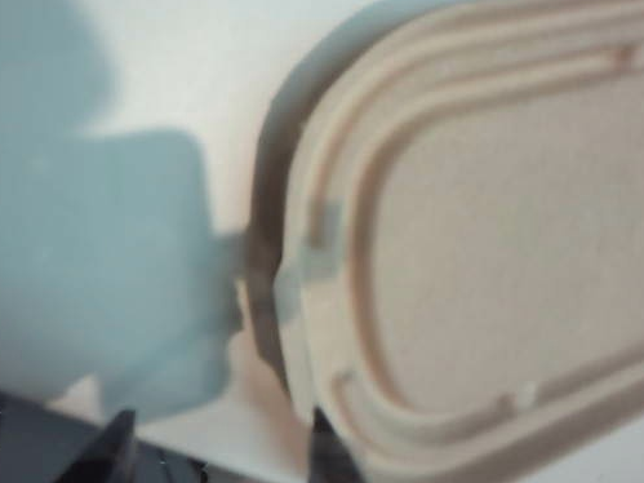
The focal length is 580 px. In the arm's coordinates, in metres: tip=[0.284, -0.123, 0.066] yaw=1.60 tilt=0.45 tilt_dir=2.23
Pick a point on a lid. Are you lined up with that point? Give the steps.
Lid: at (503, 246)
Where the gripper would land: (171, 315)
Offset right in the picture ≈ 0.086 m
Offset up in the picture ≈ 0.011 m
Picture right, in the arm's axes = (cos(yaw), sin(yaw)) = (cos(1.60), sin(1.60)) = (-0.029, 1.000)
Picture up, in the arm's axes = (-sin(yaw), cos(yaw)) = (-1.000, -0.029)
Move = offset right × picture right + offset up × picture up = 0.086 × (-0.029, 1.000) + 0.011 × (-1.000, -0.029) = (-0.013, 0.086) m
New position = tip + move = (0.284, -0.123) + (-0.013, 0.086) = (0.271, -0.037) m
Length of the move = √((-0.013)² + 0.086²) = 0.087 m
Lined up (within 0.02 m)? 0.087 ≥ 0.02, so no
